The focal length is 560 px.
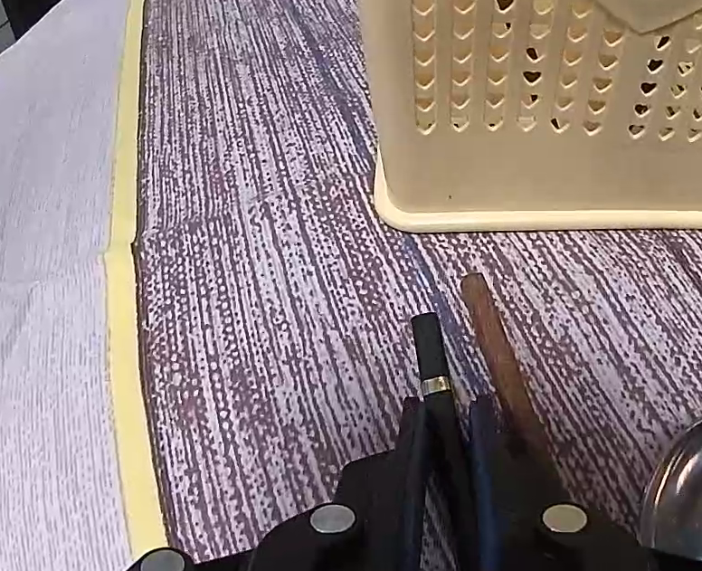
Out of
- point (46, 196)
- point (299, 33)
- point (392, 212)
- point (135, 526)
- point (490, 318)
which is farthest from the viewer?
point (299, 33)

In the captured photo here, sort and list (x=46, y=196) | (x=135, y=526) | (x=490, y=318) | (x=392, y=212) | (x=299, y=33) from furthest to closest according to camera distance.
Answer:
(x=299, y=33) > (x=46, y=196) > (x=392, y=212) > (x=490, y=318) > (x=135, y=526)

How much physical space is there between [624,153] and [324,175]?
0.097 meters

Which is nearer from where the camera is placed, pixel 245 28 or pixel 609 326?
pixel 609 326

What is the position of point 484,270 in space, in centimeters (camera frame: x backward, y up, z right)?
(-15.4, 0.4, 3.8)

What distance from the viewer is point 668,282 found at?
141 millimetres

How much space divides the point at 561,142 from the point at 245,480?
11.7 cm

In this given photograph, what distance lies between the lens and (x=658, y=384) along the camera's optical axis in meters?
0.124

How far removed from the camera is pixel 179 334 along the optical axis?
15.4 centimetres

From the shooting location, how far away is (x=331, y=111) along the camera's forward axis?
0.676 feet

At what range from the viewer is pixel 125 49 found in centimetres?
27.0

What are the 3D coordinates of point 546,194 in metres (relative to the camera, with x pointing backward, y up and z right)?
(-0.151, 0.026, 0.056)

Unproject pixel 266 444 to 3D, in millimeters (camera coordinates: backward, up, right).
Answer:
(-131, -38, -21)

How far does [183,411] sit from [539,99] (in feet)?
0.395

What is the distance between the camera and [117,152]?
21.2 cm

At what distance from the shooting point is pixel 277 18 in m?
0.264

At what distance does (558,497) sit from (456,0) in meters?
0.100

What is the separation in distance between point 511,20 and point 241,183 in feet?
0.366

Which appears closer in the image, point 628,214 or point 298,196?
point 628,214

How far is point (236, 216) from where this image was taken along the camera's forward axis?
0.176m

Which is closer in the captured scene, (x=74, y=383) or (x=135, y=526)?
(x=135, y=526)

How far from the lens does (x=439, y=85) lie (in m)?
0.126

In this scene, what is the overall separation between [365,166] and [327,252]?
4.0 cm
